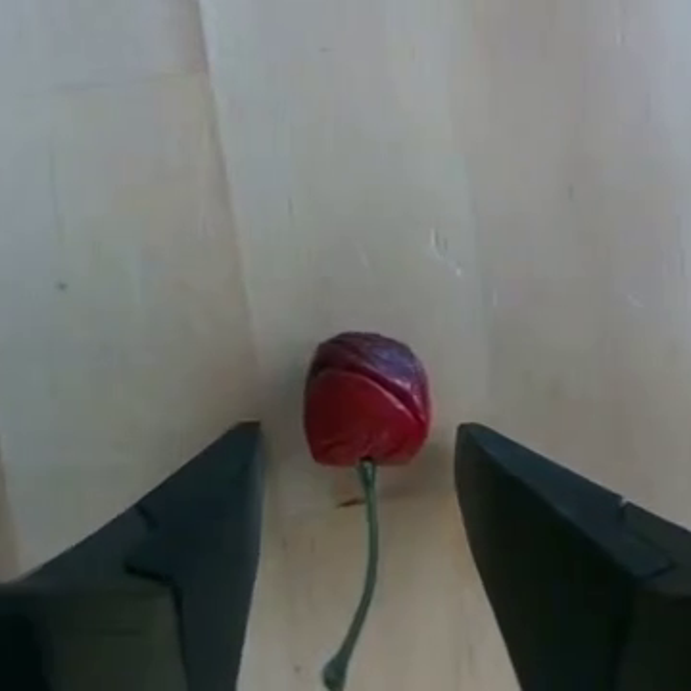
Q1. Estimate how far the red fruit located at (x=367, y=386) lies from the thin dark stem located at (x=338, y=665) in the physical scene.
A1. The 3D distance between the thin dark stem located at (x=338, y=665) and the red fruit located at (x=367, y=386) comes to 5.3 centimeters.

